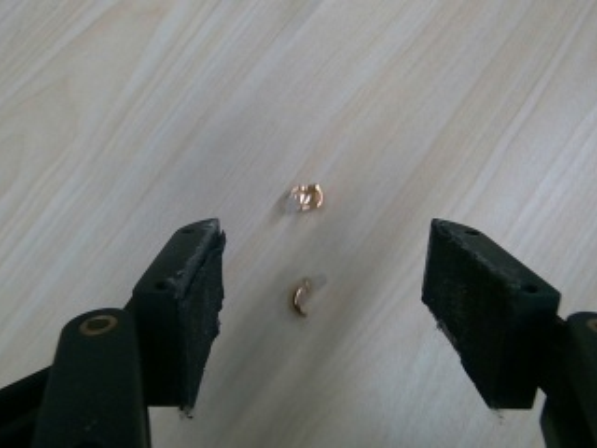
Estimate the distance between the camera and the point at 241,376. Tell me briefly. Somewhere near 0.157 m.
How far back from the lens is the point at 329,230? Tell me briefly. Its depth is about 0.165 m.
Estimate the distance that separates the point at 241,376 and the point at 377,105. Tell me briefly. Around 0.124 m.
Let me know the depth of the point at 256,260. Tell me briefly. I'd say 0.163 m.
What is the distance between the point at 329,230 and the point at 353,364, measured point to point? Tell me briefly. About 0.053 m, straight-line.
